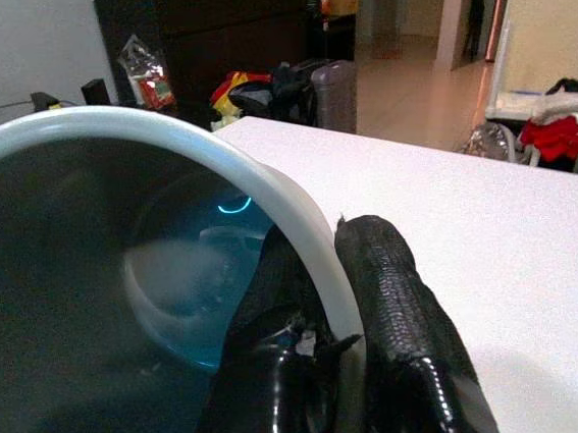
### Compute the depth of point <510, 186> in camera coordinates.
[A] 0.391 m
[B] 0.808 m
A

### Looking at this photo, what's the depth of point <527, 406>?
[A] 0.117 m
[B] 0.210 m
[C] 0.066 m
B

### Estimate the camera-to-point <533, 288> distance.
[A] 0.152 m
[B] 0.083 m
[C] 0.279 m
C

